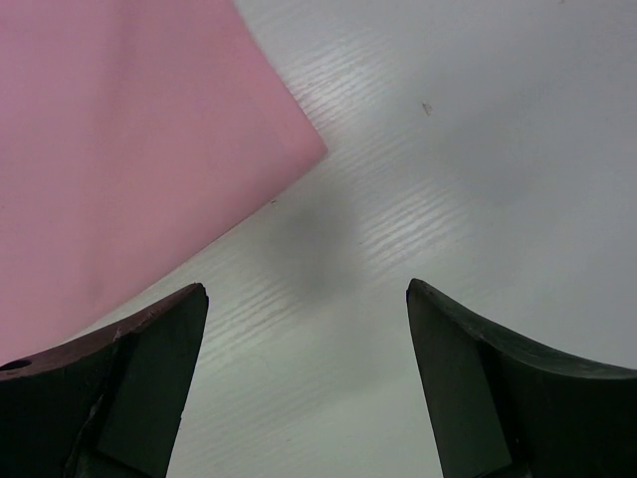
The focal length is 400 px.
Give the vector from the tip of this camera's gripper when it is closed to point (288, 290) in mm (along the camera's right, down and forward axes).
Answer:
(-12, 7, 63)

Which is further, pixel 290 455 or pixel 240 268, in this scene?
pixel 290 455

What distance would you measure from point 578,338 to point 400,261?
12.0cm

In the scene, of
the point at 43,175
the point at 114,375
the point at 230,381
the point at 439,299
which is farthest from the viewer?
the point at 230,381

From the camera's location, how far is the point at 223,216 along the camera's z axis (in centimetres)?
20.1

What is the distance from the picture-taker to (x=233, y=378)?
22.0 cm

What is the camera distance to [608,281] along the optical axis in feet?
0.73

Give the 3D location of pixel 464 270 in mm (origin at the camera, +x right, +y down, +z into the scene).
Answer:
(79, 16, 216)

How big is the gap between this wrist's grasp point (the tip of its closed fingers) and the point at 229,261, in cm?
7.2

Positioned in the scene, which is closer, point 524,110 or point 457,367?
point 457,367

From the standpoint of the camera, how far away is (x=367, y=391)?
22.8cm

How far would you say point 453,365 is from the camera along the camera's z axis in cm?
10.0

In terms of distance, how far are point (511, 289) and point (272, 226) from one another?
0.14m

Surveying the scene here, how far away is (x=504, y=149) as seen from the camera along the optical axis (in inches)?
8.02

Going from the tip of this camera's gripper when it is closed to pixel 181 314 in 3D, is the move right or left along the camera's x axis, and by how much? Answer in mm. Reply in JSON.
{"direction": "left", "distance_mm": 38}

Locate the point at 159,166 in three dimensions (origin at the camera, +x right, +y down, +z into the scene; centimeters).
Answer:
(-7.9, -3.7, 19.3)

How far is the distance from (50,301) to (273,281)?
0.383 ft

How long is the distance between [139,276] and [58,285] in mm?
42

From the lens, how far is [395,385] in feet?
0.75

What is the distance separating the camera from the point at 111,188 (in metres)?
0.19

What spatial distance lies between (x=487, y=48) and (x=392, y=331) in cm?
15.5

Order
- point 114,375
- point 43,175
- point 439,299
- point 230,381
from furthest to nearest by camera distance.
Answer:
1. point 230,381
2. point 43,175
3. point 439,299
4. point 114,375

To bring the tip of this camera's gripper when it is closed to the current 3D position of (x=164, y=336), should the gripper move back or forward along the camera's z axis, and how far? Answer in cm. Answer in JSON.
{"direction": "back", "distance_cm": 4.0}

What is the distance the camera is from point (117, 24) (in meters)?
0.18

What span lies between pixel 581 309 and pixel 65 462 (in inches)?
9.92

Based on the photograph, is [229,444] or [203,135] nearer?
[203,135]

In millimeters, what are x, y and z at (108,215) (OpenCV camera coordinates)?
(-106, -13, 197)
